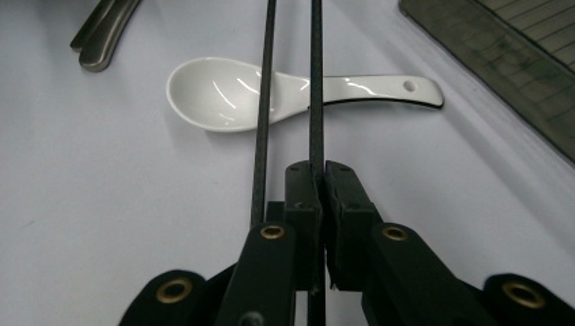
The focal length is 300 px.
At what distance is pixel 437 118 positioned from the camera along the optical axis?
0.146 metres

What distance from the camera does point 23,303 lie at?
12.2 cm

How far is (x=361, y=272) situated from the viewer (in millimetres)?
73

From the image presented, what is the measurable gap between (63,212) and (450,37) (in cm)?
21.4

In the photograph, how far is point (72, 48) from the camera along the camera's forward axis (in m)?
0.187

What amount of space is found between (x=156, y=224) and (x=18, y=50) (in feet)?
0.555

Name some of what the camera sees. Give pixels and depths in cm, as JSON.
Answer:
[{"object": "white ceramic spoon", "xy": [224, 93], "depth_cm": 15.0}]

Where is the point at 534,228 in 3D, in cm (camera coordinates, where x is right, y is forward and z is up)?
(10.0, 11.8, -2.7)

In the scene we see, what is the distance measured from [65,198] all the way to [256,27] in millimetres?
143

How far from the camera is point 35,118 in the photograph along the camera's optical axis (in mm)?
168

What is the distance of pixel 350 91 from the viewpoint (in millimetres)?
140

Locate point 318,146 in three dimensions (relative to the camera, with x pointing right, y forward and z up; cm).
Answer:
(1.2, 11.4, 0.7)

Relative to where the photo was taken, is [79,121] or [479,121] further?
[79,121]

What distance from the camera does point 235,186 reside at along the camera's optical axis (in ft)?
0.453

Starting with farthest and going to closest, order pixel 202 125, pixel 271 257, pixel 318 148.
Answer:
1. pixel 202 125
2. pixel 318 148
3. pixel 271 257

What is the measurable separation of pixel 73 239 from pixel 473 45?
21.1 cm

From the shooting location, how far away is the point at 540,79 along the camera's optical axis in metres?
0.124

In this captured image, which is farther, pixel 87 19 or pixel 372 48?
pixel 87 19
